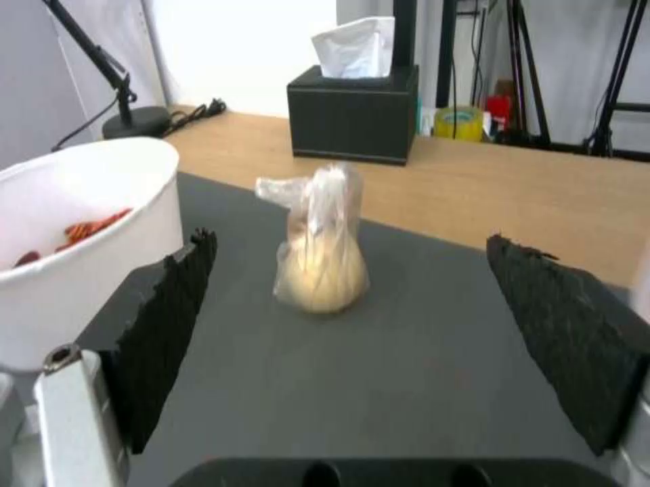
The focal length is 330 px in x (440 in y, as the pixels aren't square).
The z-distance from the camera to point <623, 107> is 1.866 meters.
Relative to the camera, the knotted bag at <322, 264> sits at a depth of 0.274 meters.
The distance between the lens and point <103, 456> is 0.055 meters.
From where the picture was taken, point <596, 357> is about 0.079 meters away.
